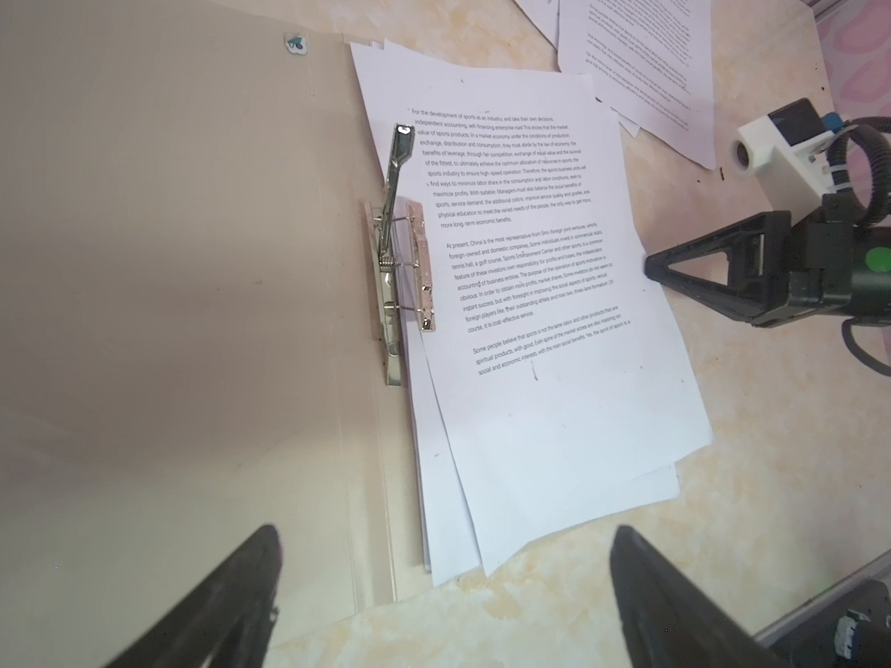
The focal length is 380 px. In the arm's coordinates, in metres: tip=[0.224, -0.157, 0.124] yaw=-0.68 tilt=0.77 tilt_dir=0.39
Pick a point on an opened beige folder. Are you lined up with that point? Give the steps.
Opened beige folder: at (153, 288)
Where the gripper would land if lowered vertically: (347, 477)
Offset right in the image ~ -0.093 m
Offset up in the image ~ 0.086 m
Image right, in the arm's axes = (cos(yaw), sin(yaw)) = (cos(-0.68), sin(-0.68)) = (0.778, -0.629)
Image up, in the arm's axes = (-sin(yaw), cos(yaw)) = (0.629, 0.778)
Move = offset right * image right + offset up * image up = -0.093 * (0.778, -0.629) + 0.086 * (0.629, 0.778) = (-0.018, 0.125) m
Goal = tip + move = (0.224, -0.157) + (-0.018, 0.125) = (0.206, -0.032) m
Length of the move = sqrt((-0.018)**2 + 0.125**2) = 0.126 m
Lined up (within 0.02 m)? 0.126 >= 0.02, so no
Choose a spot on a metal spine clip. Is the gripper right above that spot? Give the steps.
Metal spine clip: at (402, 271)
Where the gripper would land if lowered vertically: (347, 477)
Offset right in the image ~ 0.022 m
Offset up in the image ~ 0.103 m
Image right, in the arm's axes = (cos(yaw), sin(yaw)) = (cos(-0.68), sin(-0.68)) = (0.778, -0.629)
Image up, in the arm's axes = (-sin(yaw), cos(yaw)) = (0.629, 0.778)
Move = offset right * image right + offset up * image up = 0.022 * (0.778, -0.629) + 0.103 * (0.629, 0.778) = (0.082, 0.066) m
Goal = tip + move = (0.224, -0.157) + (0.082, 0.066) = (0.306, -0.091) m
Length of the move = sqrt(0.082**2 + 0.066**2) = 0.105 m
Lined up (within 0.02 m)? 0.105 >= 0.02, so no
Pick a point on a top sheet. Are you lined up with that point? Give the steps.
Top sheet: at (547, 404)
Where the gripper would land if lowered vertically: (347, 477)
Offset right in the image ~ 0.132 m
Offset up in the image ~ 0.035 m
Image right, in the arm's axes = (cos(yaw), sin(yaw)) = (cos(-0.68), sin(-0.68)) = (0.778, -0.629)
Image up, in the arm's axes = (-sin(yaw), cos(yaw)) = (0.629, 0.778)
Move = offset right * image right + offset up * image up = 0.132 * (0.778, -0.629) + 0.035 * (0.629, 0.778) = (0.125, -0.056) m
Goal = tip + move = (0.224, -0.157) + (0.125, -0.056) = (0.349, -0.213) m
Length of the move = sqrt(0.125**2 + (-0.056)**2) = 0.137 m
Lined up (within 0.02 m)? 0.137 >= 0.02, so no
